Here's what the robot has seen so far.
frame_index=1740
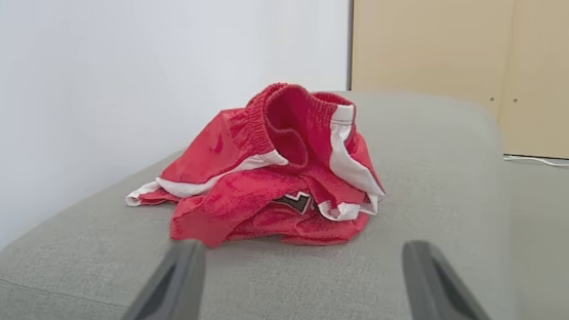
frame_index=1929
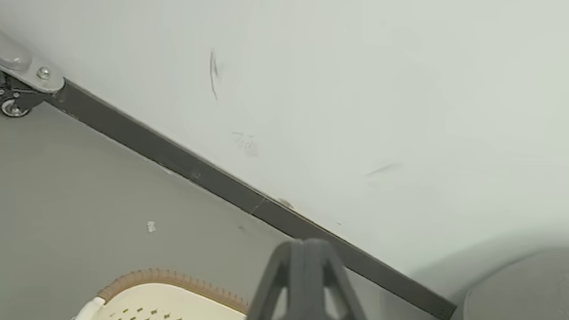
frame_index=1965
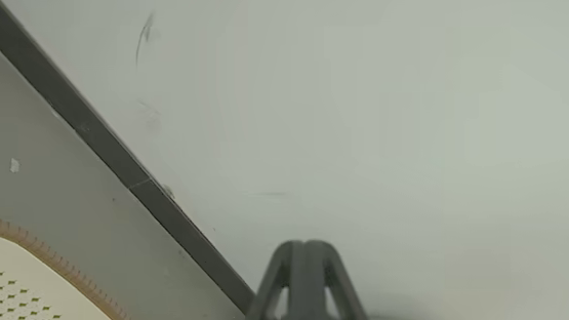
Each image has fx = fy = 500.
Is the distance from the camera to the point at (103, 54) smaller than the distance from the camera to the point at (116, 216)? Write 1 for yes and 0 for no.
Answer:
1
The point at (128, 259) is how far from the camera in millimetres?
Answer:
675
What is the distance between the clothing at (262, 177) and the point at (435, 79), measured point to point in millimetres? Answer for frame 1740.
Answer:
1456
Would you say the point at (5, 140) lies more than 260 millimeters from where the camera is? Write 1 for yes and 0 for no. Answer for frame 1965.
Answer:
1
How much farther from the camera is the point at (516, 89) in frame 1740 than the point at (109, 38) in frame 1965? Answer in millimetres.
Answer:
1155
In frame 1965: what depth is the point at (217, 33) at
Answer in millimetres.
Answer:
550
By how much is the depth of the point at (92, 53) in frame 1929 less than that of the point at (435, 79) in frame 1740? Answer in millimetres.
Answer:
1165
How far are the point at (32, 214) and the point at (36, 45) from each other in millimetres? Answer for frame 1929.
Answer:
209
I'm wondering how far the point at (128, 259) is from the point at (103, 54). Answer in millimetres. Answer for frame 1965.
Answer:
266
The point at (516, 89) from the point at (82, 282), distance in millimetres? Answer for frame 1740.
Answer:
1642
